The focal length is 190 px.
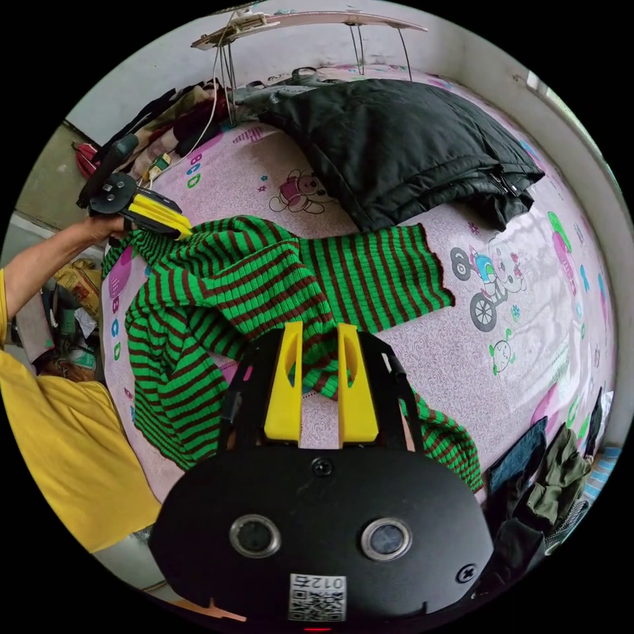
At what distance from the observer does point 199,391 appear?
0.21m

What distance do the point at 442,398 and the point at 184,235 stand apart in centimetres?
44.9

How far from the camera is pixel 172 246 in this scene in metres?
0.26

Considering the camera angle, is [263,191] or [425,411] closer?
[425,411]

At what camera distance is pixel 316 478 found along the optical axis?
0.04 m

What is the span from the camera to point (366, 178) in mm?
164

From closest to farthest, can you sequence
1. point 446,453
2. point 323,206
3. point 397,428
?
point 397,428, point 446,453, point 323,206

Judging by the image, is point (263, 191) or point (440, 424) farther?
point (263, 191)

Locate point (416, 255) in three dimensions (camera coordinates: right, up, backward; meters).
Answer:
(0.126, 0.085, -0.207)

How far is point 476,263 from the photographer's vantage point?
0.675 ft

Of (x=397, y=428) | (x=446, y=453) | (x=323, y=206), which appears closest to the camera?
(x=397, y=428)

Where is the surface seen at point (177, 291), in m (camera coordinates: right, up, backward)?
(-0.165, 0.037, -0.183)

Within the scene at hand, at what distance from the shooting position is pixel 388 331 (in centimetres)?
21.3

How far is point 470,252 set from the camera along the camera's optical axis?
208mm

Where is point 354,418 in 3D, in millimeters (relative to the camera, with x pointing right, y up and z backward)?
(14, -36, -64)

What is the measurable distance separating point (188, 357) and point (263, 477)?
226 millimetres

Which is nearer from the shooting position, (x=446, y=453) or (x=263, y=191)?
(x=446, y=453)

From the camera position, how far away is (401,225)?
22.4 cm

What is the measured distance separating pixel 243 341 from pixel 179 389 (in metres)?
0.11

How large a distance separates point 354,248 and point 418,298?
10.0cm

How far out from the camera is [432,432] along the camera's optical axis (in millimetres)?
179

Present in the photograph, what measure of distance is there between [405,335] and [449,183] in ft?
0.69

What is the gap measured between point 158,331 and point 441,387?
376 mm
